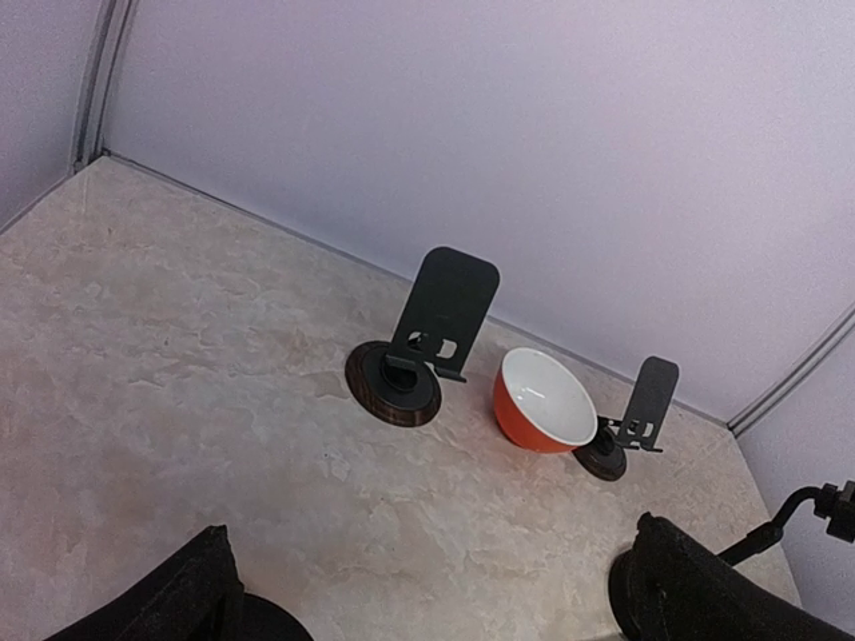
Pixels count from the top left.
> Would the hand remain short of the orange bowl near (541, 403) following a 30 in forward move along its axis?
no
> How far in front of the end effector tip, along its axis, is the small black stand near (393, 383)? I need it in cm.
about 27.1 cm
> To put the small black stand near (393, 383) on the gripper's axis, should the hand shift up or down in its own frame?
down
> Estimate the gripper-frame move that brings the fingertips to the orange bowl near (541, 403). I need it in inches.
right 4.6 in / down 7.7 in / forward 12.7 in
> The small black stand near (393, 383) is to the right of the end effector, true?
no
